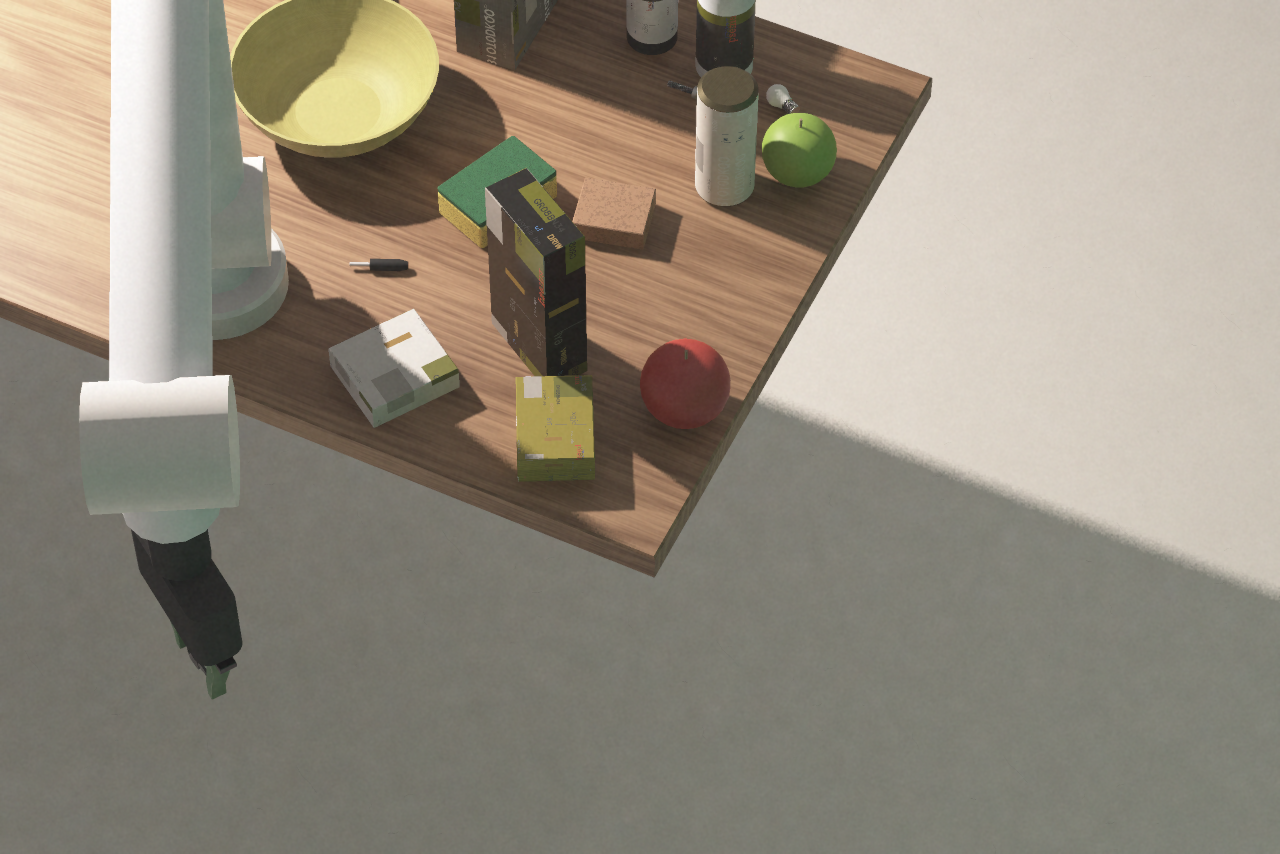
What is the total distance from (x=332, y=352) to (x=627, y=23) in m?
0.459

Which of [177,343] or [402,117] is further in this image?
[402,117]

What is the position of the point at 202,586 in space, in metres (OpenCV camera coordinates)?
(-0.320, 0.117, 2.527)

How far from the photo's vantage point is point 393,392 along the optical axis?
9.568ft

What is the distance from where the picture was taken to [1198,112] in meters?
4.180

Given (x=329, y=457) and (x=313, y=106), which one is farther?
(x=329, y=457)

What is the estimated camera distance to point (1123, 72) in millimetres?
4219

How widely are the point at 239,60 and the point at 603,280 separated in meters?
0.395

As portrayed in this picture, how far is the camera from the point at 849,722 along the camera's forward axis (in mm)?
3665

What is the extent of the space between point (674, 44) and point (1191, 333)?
102.4 centimetres

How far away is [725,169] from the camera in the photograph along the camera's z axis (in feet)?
9.933

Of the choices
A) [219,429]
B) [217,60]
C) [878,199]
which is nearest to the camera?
[219,429]

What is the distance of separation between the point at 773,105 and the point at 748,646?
2.587 feet

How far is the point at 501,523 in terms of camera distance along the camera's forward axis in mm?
3817

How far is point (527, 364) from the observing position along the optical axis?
2.961 metres

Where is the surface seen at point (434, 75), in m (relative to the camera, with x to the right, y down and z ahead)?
(-0.183, -0.314, 3.083)

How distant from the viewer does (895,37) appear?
4.252m
